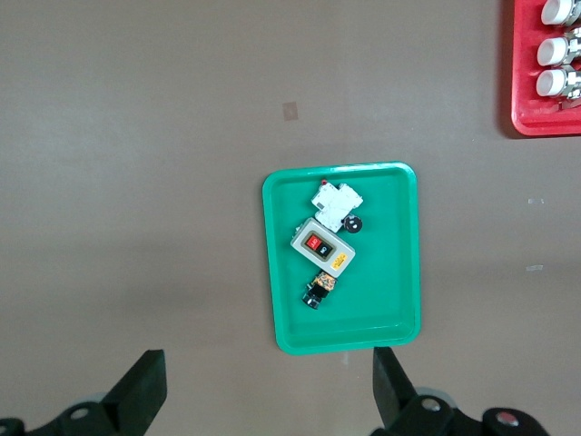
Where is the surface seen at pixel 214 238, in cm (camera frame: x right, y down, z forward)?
(-14.0, 2.9, 62.8)

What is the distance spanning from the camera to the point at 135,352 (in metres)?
0.652

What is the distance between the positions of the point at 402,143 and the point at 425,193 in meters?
0.097

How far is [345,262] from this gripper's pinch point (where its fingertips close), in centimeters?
43.6

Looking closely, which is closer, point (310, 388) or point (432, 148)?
point (432, 148)

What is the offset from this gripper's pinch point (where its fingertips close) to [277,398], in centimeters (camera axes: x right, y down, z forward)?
(-2.1, 27.8, 51.1)

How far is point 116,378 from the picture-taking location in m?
0.658

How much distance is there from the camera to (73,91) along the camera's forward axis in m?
0.584

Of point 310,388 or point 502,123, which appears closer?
point 502,123

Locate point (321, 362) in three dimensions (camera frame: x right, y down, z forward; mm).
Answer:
(54, 269, 669)

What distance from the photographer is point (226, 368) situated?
663 mm

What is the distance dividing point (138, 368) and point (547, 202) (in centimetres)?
74.0

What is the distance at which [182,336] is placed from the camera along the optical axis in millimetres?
651

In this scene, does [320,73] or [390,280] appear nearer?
[320,73]

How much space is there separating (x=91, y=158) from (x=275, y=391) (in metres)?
0.540

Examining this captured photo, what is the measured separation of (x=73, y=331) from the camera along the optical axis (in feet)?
2.107

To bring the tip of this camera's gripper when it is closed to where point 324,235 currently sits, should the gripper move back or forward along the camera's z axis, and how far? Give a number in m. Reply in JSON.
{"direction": "forward", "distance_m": 0.417}

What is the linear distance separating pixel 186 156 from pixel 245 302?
0.281 m

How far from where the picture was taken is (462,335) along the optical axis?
0.672 m

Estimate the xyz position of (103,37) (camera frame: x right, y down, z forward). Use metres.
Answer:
(-0.312, -0.303, 0.573)

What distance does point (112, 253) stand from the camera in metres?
0.625

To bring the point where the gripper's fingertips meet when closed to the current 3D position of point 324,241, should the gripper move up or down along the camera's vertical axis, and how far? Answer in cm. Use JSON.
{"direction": "up", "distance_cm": 3.1}

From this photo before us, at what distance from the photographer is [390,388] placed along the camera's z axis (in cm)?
12.0

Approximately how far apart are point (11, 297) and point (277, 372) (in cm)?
50.3

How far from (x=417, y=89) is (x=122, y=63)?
1.642ft
